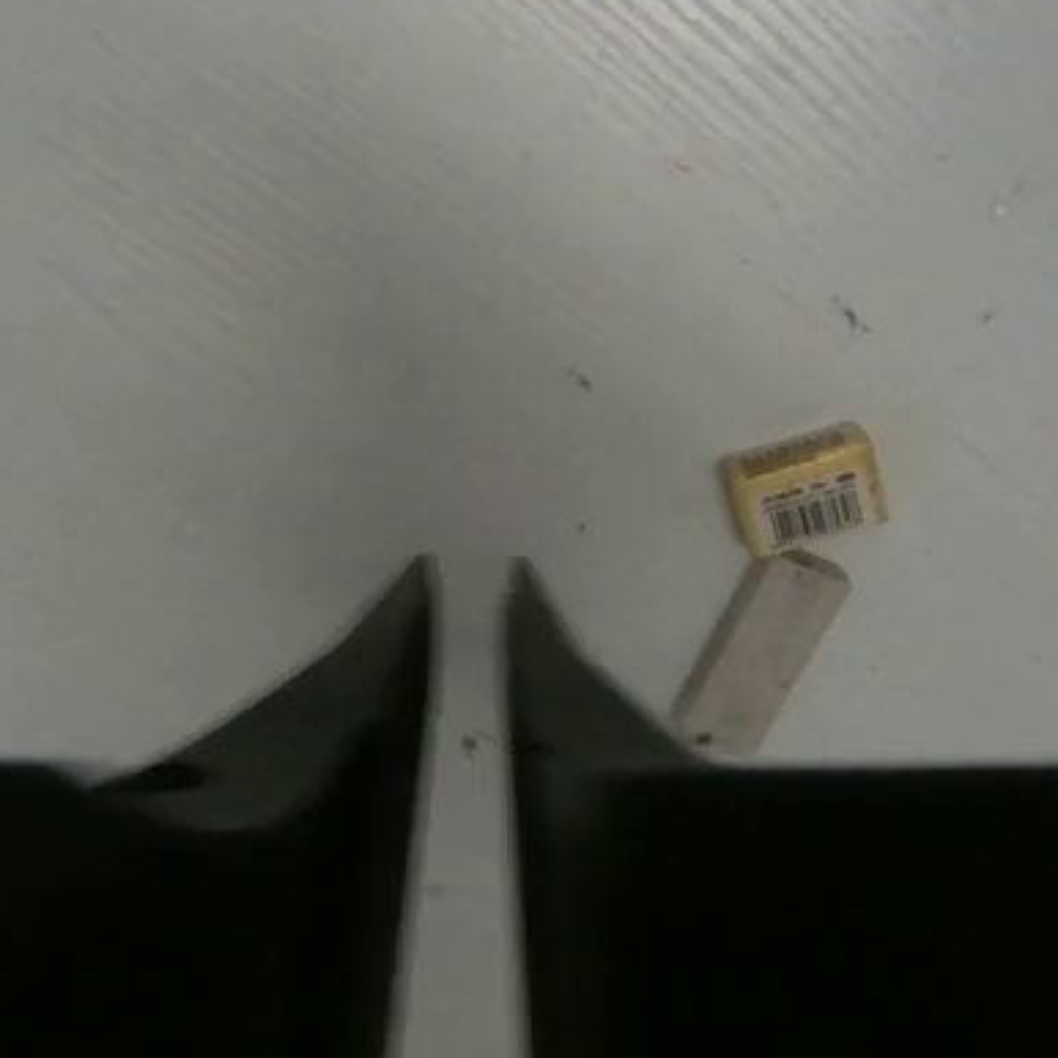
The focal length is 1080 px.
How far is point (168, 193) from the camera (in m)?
0.235
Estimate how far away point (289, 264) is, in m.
0.239
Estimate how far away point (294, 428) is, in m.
0.252
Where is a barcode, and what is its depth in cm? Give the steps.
Pixel: (818, 516)
Endpoints: (771, 524), (860, 504)
Size in the image = sqrt((860 - 771)^2 + (524 - 504)^2) = 91 px
Real size: about 2.0 cm
Depth = focal length * real size / size in the image = 1080 * 2.0 / 91 = 23.7 cm
